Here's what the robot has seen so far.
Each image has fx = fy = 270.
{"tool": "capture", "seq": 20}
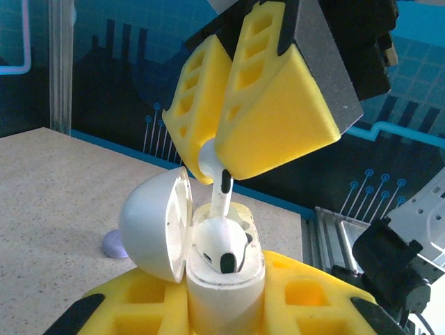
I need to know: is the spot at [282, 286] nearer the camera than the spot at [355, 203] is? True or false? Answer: True
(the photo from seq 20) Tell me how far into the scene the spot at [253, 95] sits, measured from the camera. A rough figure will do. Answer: 0.08 m
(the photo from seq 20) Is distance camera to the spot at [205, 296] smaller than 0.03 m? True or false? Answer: False
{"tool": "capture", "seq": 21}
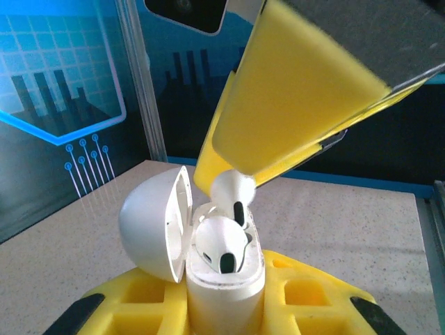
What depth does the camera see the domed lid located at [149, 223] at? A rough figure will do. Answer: 0.06 m
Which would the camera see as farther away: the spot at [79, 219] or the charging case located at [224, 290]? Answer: The spot at [79, 219]
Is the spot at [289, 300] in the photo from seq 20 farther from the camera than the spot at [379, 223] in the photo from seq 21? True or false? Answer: False
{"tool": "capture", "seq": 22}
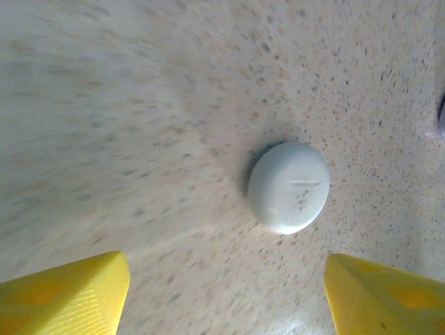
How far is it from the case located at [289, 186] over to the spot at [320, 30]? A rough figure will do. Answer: 0.09 m
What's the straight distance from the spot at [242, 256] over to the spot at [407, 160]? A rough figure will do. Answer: 0.17 m
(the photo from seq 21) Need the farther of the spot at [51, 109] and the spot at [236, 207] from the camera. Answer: The spot at [51, 109]
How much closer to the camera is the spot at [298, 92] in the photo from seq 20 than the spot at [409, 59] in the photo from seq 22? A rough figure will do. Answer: 0.11 m
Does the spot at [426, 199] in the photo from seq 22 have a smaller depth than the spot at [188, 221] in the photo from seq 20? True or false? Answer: False
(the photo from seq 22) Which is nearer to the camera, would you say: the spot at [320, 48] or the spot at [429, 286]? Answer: The spot at [429, 286]
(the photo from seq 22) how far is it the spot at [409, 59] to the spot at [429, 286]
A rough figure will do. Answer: 0.18 m
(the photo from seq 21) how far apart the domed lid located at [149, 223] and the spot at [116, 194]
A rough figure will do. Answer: 0.66 m
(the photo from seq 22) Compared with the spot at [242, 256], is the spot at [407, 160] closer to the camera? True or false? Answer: False
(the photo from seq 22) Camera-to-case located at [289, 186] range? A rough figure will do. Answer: 0.13 m
